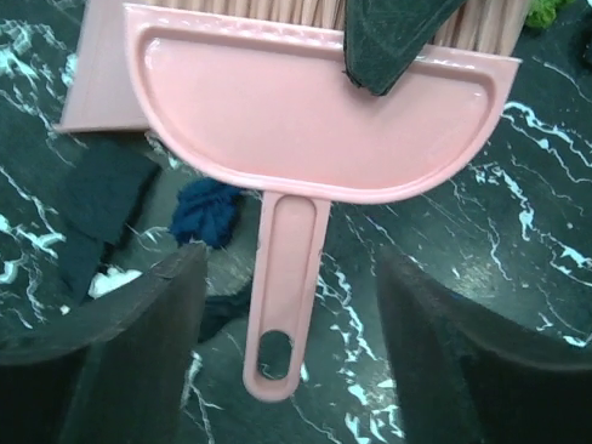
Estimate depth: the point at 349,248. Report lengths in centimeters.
31.7cm
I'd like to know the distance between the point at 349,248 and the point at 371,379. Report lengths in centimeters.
8.3cm
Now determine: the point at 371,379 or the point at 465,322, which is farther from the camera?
The point at 371,379
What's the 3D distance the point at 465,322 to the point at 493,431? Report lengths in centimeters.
2.6cm
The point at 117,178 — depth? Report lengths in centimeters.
31.1cm
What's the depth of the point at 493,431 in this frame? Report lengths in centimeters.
6.4cm
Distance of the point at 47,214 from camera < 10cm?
No
